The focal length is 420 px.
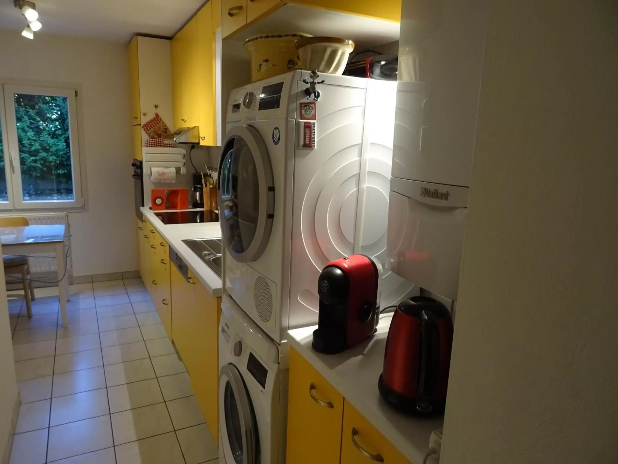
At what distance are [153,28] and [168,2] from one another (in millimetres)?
772

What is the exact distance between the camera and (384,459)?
918 millimetres

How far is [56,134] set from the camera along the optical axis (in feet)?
13.1

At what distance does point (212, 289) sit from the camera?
1750 millimetres

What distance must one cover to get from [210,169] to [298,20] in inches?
105

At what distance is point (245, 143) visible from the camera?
4.43ft

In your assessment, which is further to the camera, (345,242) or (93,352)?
(93,352)

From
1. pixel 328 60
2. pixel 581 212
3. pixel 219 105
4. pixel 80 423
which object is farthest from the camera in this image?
pixel 219 105

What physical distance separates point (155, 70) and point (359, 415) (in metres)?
3.53

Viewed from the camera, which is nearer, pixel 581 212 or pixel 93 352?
pixel 581 212

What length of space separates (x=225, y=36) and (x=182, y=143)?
2105mm

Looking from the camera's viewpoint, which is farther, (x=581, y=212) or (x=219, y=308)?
(x=219, y=308)

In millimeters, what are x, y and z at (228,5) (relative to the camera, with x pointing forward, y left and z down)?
(1549, 301, -842)

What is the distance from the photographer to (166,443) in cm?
203

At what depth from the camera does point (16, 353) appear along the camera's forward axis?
2.81 meters

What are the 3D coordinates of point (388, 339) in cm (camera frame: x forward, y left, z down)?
(98, -19, 25)

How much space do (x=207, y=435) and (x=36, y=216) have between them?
2959 mm

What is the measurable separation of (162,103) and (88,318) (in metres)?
1.95

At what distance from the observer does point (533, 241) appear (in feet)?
1.52

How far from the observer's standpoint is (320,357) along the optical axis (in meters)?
1.16

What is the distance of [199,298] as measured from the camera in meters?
2.02

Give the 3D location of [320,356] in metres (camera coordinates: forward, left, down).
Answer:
(1.17, -0.03, 0.35)

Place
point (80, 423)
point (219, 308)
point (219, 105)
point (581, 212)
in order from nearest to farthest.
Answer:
point (581, 212) < point (219, 308) < point (80, 423) < point (219, 105)
